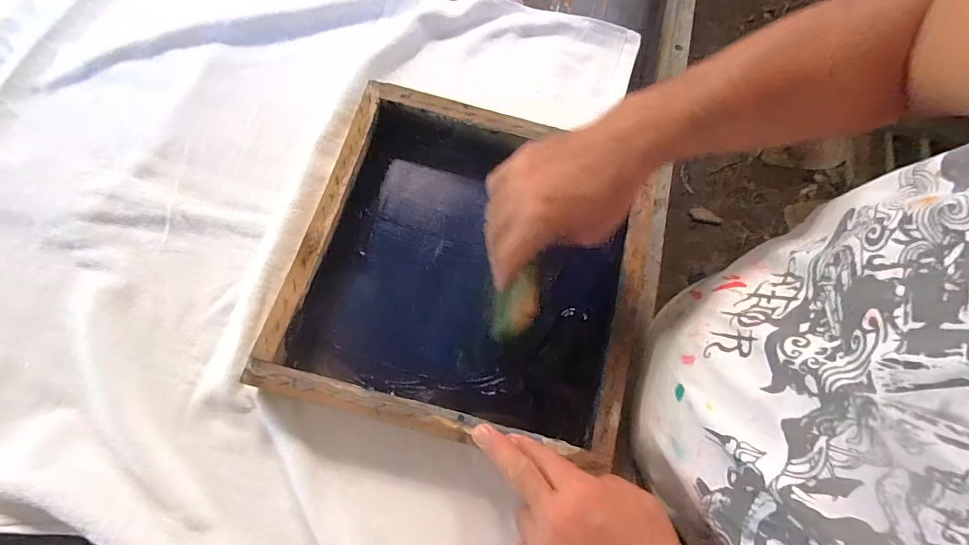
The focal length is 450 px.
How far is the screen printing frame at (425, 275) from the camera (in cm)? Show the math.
Edge pixels: (306, 227), (647, 318)
True size ≈ 35.8 cm
Size in pixels = √((647 - 306)² + (318 - 227)²) = 353 px
Distance from the camera = focal length × true size / size in pixels = 450 × 35.8 / 353 = 45.6 cm
